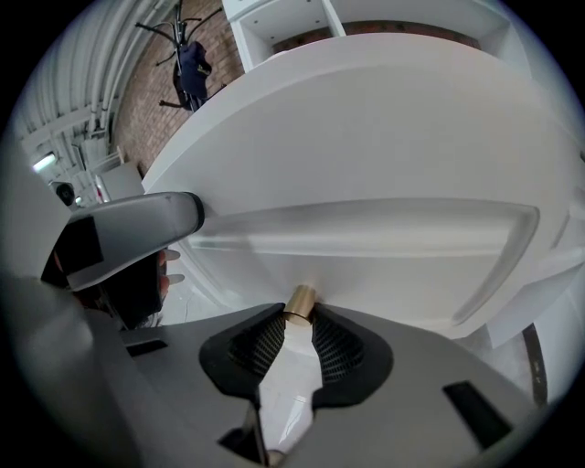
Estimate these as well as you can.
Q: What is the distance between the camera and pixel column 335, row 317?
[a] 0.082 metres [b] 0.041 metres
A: [a]
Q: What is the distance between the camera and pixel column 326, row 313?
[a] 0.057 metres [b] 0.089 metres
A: [b]
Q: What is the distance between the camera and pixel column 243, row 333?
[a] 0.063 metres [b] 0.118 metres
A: [a]
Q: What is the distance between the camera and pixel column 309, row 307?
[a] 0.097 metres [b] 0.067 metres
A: [a]
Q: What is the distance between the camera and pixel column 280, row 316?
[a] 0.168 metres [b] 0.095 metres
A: [b]
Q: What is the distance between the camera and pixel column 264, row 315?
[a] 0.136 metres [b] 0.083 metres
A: [b]
